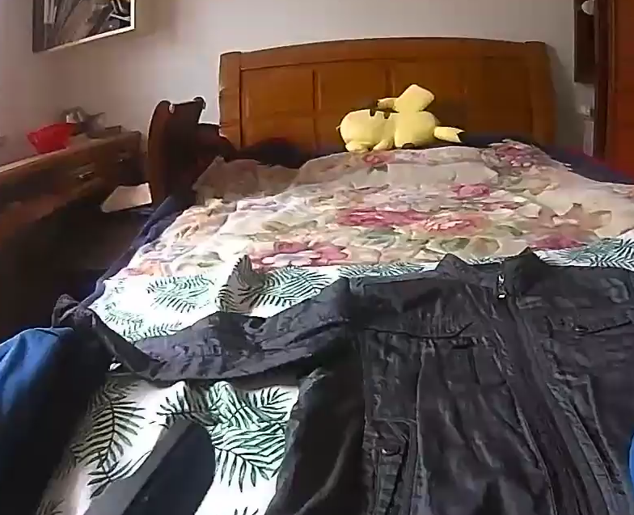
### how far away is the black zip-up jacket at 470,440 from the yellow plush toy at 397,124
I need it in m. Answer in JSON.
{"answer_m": 1.60}

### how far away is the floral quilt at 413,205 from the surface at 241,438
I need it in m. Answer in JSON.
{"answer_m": 0.99}

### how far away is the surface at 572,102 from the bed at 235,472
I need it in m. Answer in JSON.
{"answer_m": 2.23}

